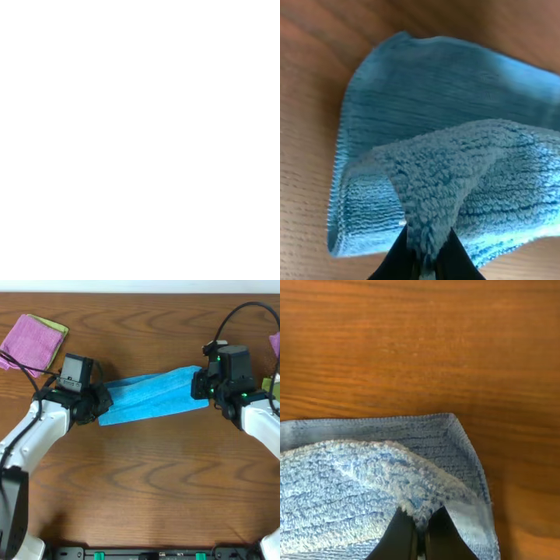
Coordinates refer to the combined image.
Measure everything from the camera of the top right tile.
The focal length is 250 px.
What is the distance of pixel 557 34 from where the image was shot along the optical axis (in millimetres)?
187

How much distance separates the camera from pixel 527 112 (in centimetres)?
19.0

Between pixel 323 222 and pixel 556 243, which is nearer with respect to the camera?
pixel 323 222

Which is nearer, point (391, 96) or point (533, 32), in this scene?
point (391, 96)

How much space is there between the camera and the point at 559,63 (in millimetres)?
194

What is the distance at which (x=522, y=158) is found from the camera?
133 millimetres

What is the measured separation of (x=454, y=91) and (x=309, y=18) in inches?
3.50

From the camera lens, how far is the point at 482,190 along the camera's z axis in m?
0.123

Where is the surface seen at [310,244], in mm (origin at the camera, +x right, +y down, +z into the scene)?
(-61, 59, 142)

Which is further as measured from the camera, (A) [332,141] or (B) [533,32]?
(B) [533,32]

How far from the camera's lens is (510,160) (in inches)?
5.11

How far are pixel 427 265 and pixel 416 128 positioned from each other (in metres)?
0.092

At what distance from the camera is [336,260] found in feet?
0.497

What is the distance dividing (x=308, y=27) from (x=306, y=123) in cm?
4.6

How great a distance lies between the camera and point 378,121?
0.142 m

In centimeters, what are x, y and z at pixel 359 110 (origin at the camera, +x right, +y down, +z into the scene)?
(-3.2, -1.6, 13.7)

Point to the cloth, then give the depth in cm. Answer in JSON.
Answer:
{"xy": [503, 179], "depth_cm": 12.8}

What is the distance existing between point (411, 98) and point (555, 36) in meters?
0.126
